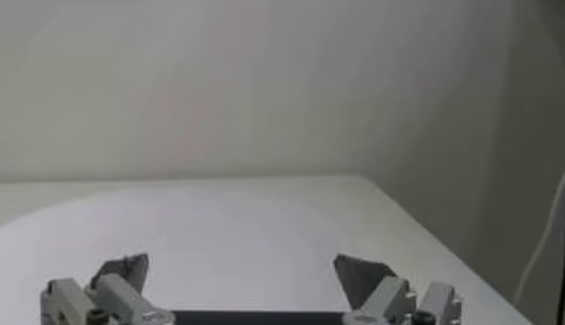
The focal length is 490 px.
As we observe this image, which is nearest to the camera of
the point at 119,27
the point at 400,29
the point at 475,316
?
the point at 475,316

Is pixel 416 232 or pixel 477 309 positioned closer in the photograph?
pixel 477 309

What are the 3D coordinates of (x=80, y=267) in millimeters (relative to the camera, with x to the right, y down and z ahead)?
(-177, 91, 413)

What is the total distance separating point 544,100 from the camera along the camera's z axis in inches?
29.20

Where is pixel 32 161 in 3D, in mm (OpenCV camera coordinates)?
(-344, -1, 638)

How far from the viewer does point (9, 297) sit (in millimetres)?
346

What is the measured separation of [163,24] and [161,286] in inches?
14.42

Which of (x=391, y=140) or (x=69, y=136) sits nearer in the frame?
(x=69, y=136)

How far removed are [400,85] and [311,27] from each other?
0.148 meters

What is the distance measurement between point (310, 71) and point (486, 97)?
0.833ft

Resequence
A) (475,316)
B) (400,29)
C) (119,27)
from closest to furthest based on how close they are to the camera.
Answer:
1. (475,316)
2. (119,27)
3. (400,29)

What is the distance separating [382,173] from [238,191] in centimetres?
22.3

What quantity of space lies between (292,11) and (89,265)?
40.8cm

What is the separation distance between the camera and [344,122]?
27.57 inches

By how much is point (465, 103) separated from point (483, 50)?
7.4 cm

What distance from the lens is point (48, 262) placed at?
1.336 feet

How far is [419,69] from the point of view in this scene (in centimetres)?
69.7

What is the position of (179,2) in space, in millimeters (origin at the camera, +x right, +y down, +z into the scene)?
(-133, -206, 616)

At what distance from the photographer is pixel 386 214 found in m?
0.577

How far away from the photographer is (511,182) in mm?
771

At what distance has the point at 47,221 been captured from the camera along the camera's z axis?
0.447 m

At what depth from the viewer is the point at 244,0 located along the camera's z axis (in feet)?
2.063

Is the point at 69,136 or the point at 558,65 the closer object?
the point at 69,136
